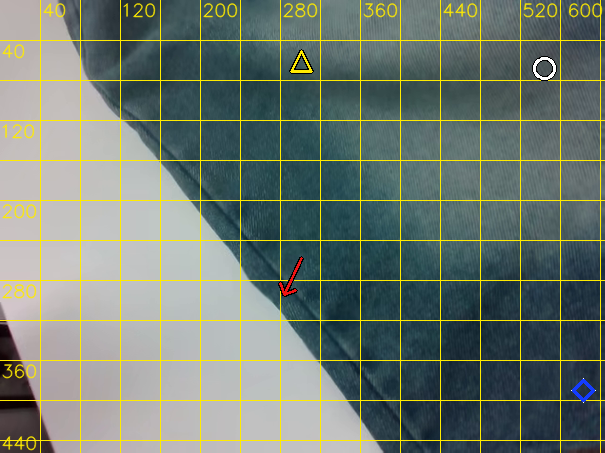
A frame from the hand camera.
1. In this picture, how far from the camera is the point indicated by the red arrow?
Maybe 23.7 cm.
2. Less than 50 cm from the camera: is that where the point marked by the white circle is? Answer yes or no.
Yes.
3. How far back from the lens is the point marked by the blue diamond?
Estimated at 19.6 cm.
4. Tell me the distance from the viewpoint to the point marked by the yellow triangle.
I'd estimate 25.2 cm.
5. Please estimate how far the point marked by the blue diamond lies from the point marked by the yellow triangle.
~17.0 cm
